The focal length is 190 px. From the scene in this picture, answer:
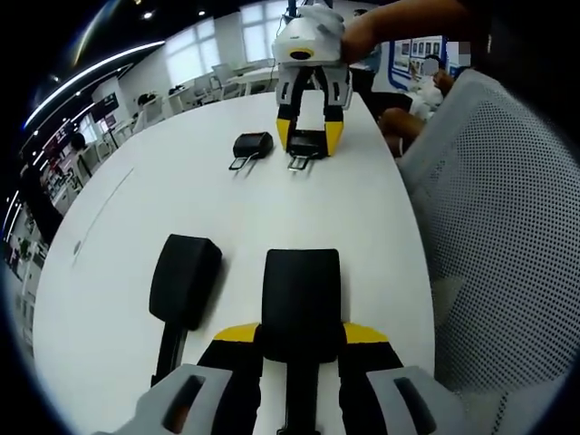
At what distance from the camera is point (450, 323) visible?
11.3cm

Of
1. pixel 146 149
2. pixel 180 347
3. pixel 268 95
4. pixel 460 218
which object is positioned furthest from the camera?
pixel 268 95

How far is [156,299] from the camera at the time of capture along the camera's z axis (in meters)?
0.118

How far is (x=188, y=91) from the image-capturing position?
225.3 cm

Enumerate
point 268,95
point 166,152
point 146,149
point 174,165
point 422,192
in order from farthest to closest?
point 268,95, point 146,149, point 166,152, point 174,165, point 422,192

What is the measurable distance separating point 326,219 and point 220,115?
0.446m

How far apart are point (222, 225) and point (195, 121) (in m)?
0.443

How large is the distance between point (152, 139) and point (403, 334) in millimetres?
709

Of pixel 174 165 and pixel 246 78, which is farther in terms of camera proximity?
pixel 246 78

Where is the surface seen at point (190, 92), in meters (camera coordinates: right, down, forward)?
(-1.846, -2.371, 2.293)

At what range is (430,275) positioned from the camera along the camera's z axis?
155mm

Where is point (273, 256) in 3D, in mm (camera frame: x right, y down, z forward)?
(-16, 16, 122)

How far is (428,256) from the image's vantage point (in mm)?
167

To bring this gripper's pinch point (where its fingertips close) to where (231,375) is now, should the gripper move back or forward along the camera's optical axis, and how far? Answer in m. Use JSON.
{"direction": "back", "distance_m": 0.062}

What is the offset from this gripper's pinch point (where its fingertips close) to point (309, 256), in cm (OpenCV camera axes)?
(0.4, -4.3, 0.3)

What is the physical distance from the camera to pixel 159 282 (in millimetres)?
121

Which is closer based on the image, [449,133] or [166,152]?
[449,133]

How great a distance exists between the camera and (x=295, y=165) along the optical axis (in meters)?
0.236

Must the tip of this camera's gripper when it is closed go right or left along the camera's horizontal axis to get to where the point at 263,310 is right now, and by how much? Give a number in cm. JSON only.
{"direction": "left", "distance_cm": 2.4}

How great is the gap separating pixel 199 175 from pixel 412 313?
30.2cm

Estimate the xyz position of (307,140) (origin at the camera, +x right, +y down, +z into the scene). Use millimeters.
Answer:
(13, -122, 242)

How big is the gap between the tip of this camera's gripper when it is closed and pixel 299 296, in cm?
2.2

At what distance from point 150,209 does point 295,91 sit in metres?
0.265

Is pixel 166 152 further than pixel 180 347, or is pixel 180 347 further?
pixel 166 152

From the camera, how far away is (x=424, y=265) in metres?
0.145

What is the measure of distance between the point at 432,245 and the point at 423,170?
9.7 centimetres

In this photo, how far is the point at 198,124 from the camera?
40.3 centimetres
